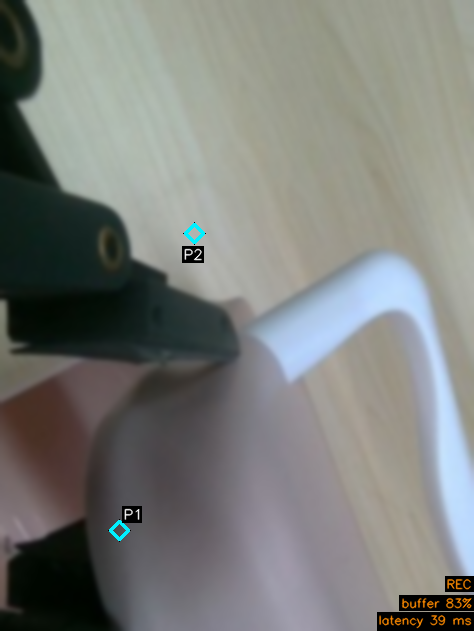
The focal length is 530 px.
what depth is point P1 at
3.0 in
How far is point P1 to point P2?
11.0 in
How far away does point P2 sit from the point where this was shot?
13.5 in
